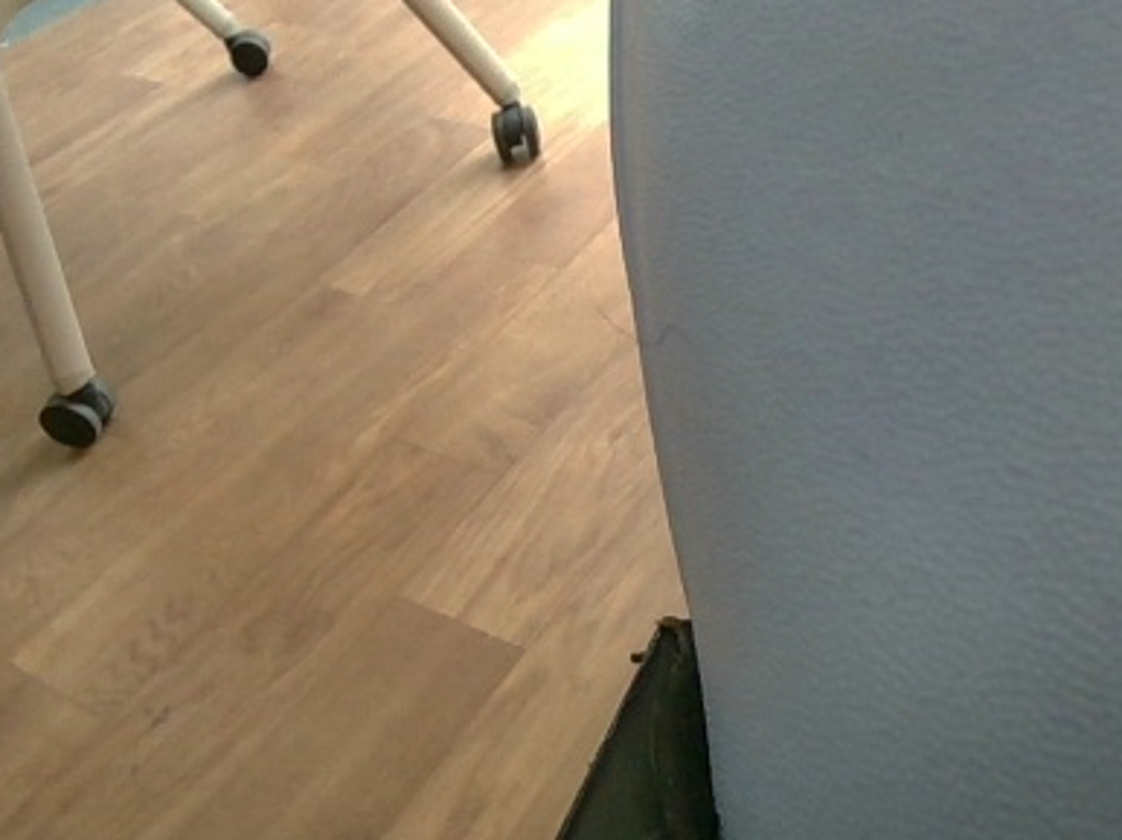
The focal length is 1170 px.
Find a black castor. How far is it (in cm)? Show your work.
Location: (74, 417)
Edge pixels: (53, 440), (107, 386)
Size in the image = √((107 − 53)² + (440 − 386)²) = 76 px
Actual size ≈ 6.2 cm
Distance from the camera = focal length × actual size / size in the image = 1170 × 6.2 / 76 = 95.4 cm
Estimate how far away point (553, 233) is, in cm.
110.6
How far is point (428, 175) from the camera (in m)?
1.231
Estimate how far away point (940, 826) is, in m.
0.064
